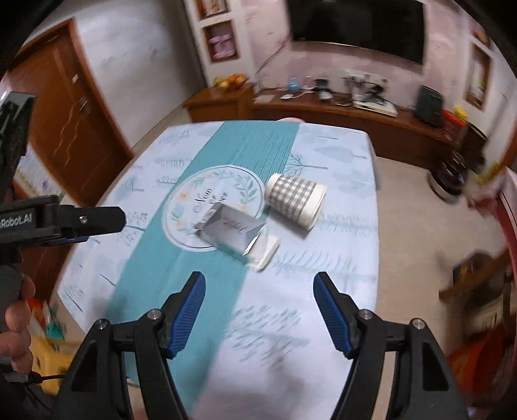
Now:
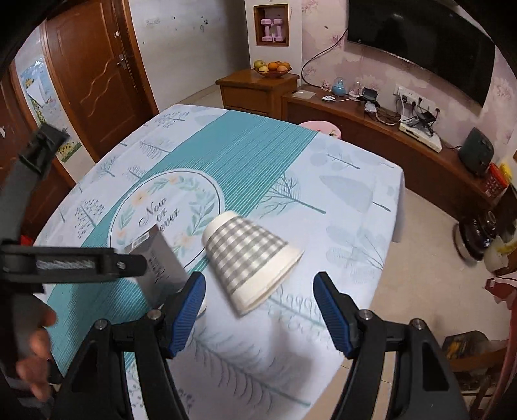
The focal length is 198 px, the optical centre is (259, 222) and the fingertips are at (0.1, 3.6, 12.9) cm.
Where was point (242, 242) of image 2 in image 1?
[291, 190]
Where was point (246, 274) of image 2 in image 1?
[300, 207]
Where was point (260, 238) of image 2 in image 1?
[300, 184]
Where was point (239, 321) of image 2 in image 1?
[306, 240]
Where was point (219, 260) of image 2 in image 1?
[281, 204]
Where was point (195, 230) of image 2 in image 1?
[247, 199]
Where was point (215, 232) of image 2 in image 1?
[271, 189]
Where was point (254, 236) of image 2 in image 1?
[296, 184]
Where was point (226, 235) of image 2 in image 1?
[279, 189]
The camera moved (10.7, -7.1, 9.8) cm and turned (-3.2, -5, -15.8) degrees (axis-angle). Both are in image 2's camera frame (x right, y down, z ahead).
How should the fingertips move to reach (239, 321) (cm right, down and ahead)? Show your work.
Same point in image 1: (306, 240)
Lens distortion: small
Corrected for the turn = (306, 240) rotated by (3.2, 5, 15.8) degrees = (319, 244)
Parallax in x = 319 − 239 = 80 px
Pixels from centre = 319 − 259 = 60 px
Depth = (focal length × move right − pixels from centre × move ahead) / parallax = (198 × 10.7 − 60 × 9.8) / 80 = (2118.6 − 588) / 80 = 1530.6 / 80 = 19.1 cm
Right of the camera ≈ -2.1 cm
Down from the camera ≈ 10.6 cm
Offset = (right, down, depth) − fingertips = (-2.1, 10.6, 19.1) − (0.1, 3.6, 12.9) = (-2.2, 7.0, 6.2) cm
Between the fingers? no
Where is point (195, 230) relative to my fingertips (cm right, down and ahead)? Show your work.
Same point in image 1: (247, 199)
Lens distortion: small
Corrected for the turn = (247, 199) rotated by (3.2, 5, 15.8) degrees = (272, 188)
Parallax in x = 272 − 195 = 77 px
Pixels from centre = 272 − 259 = 13 px
Depth = (focal length × move right − pixels from centre × move ahead) / parallax = (198 × 10.7 − 13 × 9.8) / 77 = (2118.6 − 127.4) / 77 = 1991.2 / 77 = 25.9 cm
Right of the camera ≈ -8.7 cm
Down from the camera ≈ 1.1 cm
Offset = (right, down, depth) − fingertips = (-8.7, 1.1, 25.9) − (0.1, 3.6, 12.9) = (-8.8, -2.5, 13.0) cm
Between the fingers? no
